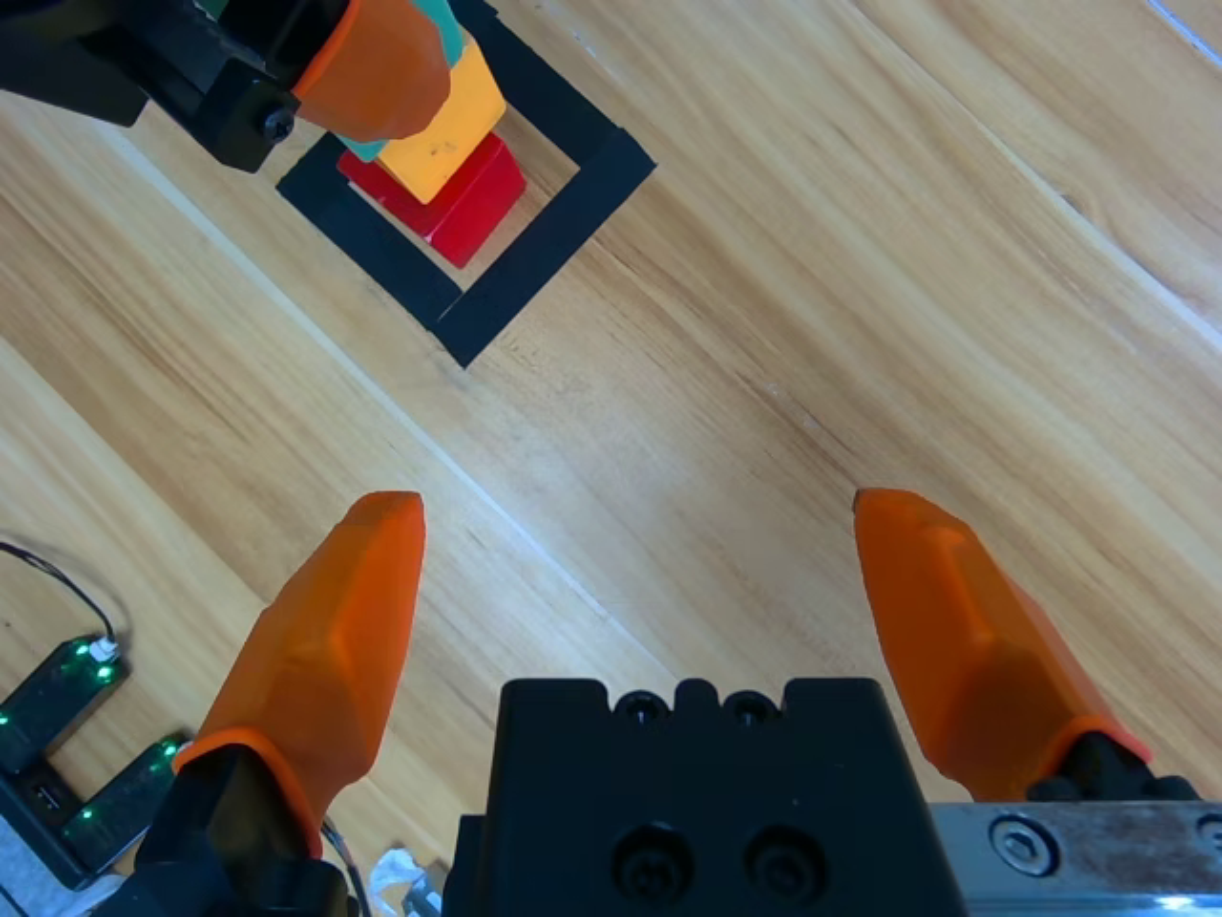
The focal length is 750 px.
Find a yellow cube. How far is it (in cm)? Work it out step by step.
Pixel: (422, 161)
Edges: (404, 184), (488, 71)
Size in pixels = sqrt((488 - 404)^2 + (184 - 71)^2) = 141 px
Actual size ≈ 4.0 cm
Distance from the camera = focal length * actual size / size in pixels = 750 * 4.0 / 141 = 21.3 cm
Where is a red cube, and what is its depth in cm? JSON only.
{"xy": [468, 209], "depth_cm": 24.8}
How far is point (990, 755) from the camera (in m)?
0.10
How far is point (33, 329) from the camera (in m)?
0.29
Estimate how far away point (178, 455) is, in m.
0.29
